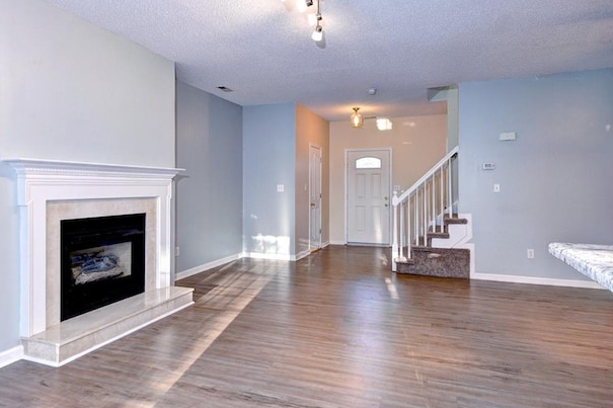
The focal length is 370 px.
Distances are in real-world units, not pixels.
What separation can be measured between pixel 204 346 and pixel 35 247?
135cm

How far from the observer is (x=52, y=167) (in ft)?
8.51

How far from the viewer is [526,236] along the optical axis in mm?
4552

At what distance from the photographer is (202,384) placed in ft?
7.09

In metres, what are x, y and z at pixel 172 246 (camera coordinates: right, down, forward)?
(-1.45, 0.46, 4.02)

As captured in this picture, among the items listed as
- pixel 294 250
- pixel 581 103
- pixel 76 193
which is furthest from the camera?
pixel 294 250

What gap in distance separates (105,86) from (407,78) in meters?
3.32

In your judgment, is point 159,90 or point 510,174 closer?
point 159,90

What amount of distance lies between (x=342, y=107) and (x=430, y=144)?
2.03 m

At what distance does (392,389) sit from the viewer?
2.10m

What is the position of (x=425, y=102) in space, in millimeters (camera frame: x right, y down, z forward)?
(1897, -1620, 5915)

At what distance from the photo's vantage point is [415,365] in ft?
7.79

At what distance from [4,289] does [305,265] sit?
147 inches

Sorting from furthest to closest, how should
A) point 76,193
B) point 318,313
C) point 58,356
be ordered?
point 318,313, point 76,193, point 58,356

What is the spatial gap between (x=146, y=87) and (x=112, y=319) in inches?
83.6

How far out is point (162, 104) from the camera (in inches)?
147

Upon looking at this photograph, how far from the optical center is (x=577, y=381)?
2.17 meters

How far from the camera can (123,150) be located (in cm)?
331

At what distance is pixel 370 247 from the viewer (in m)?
7.41

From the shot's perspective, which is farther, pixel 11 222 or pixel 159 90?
pixel 159 90

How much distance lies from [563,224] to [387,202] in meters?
3.45

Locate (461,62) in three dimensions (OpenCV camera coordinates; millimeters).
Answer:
(1663, -1520, 3966)

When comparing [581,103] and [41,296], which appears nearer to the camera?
[41,296]
